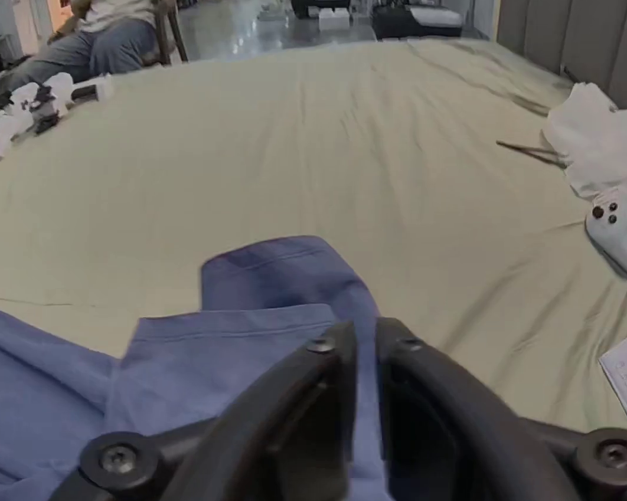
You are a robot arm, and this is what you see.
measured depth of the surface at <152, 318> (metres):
0.282
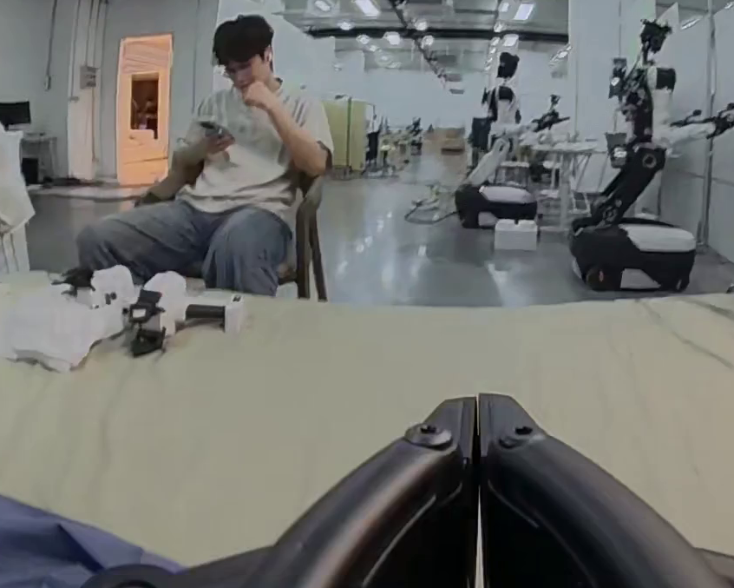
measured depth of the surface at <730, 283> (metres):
2.287
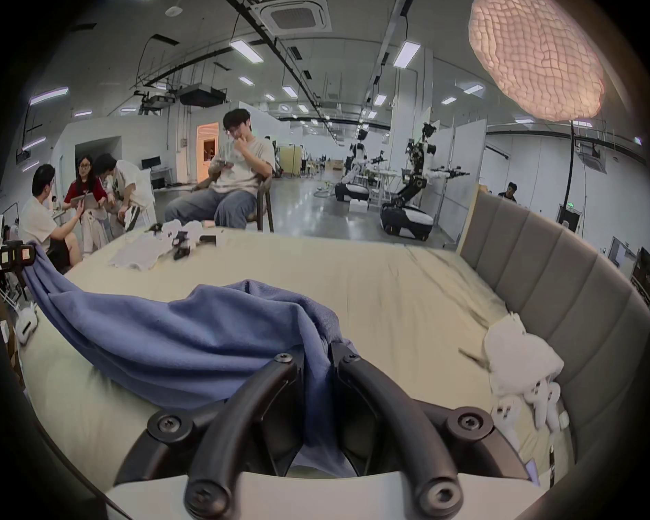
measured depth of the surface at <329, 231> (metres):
2.358
